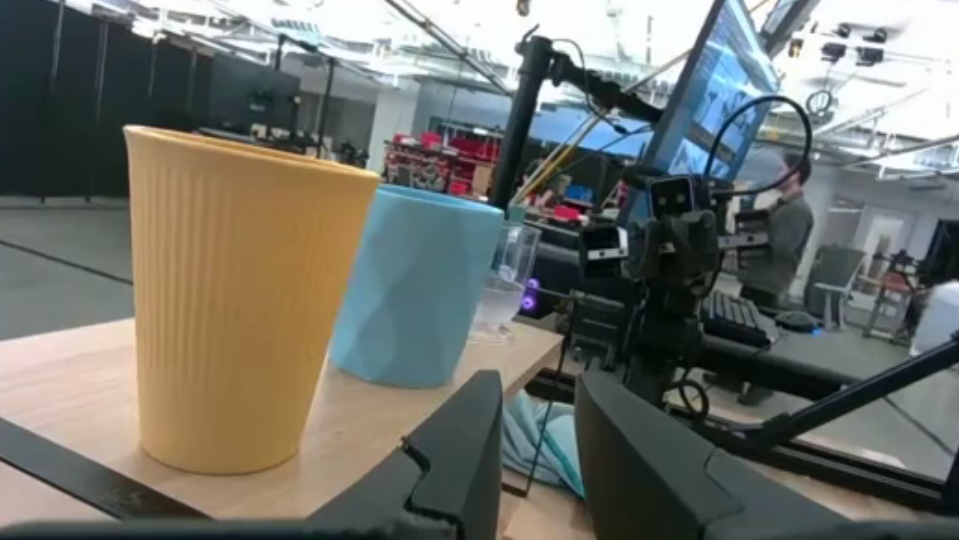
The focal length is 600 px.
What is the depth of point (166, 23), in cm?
513.9
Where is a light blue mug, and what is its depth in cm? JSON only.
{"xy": [429, 238], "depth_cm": 28.5}
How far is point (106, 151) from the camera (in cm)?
507.9
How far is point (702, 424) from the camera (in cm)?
72.7
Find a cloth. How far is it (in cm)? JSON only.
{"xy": [524, 414], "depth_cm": 60.7}
